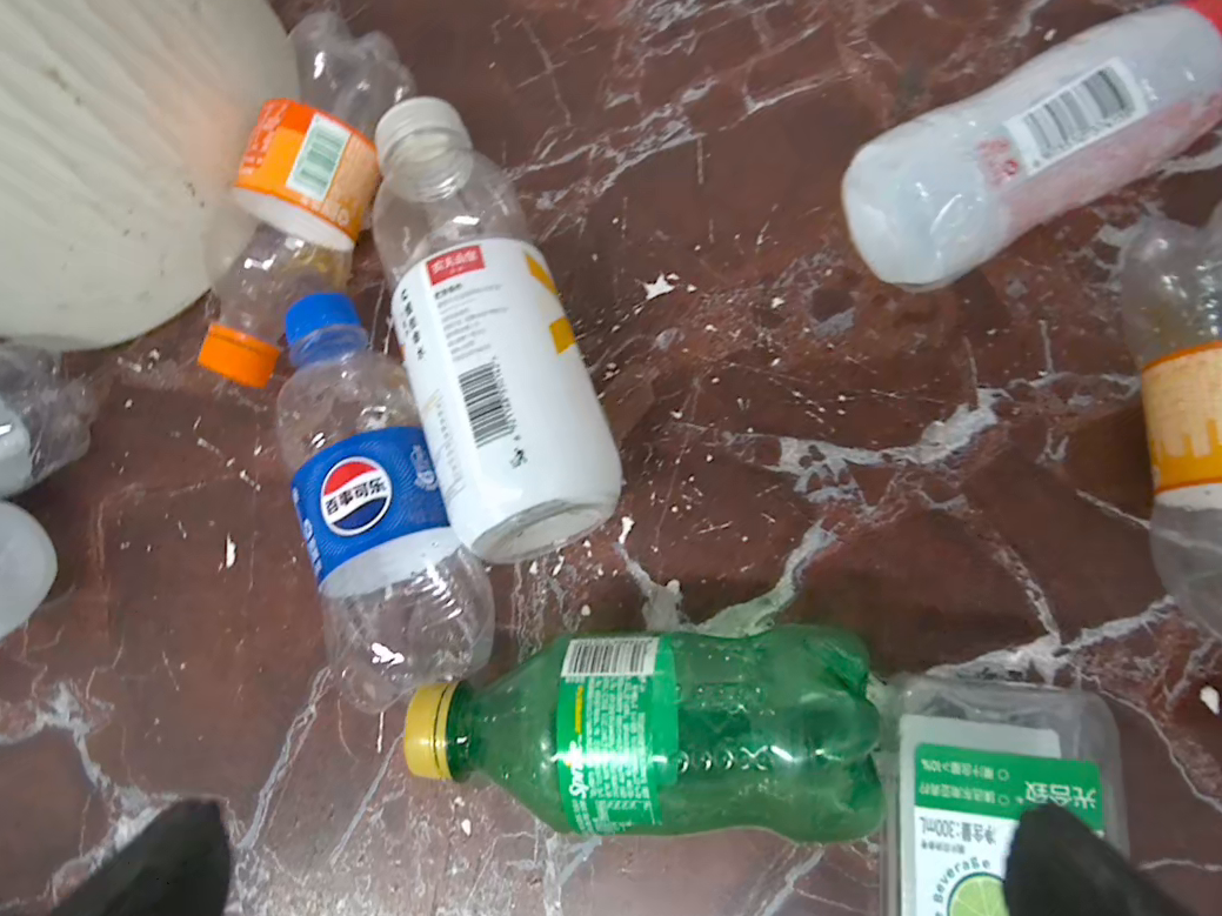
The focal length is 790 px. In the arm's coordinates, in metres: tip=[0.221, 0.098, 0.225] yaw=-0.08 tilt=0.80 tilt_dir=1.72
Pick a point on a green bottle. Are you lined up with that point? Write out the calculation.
Green bottle: at (679, 731)
Going straight down, the gripper lands at: (728, 727)
Offset right in the picture ~ -0.016 m
Offset up in the picture ~ -0.001 m
Picture right, in the arm's axes = (cos(yaw), sin(yaw)) = (cos(-0.08), sin(-0.08)) = (0.997, -0.080)
Picture up, in the arm's axes = (-sin(yaw), cos(yaw)) = (0.080, 0.997)
Move = offset right * picture right + offset up * picture up = -0.016 * (0.997, -0.080) + (-0.001) * (0.080, 0.997) = (-0.016, 0.000) m
Goal = tip + move = (0.221, 0.098) + (-0.016, 0.000) = (0.205, 0.098) m
Length of the move = sqrt((-0.016)**2 + 0.000**2) = 0.016 m
Lined up (within 0.02 m)? 0.016 < 0.02, so yes
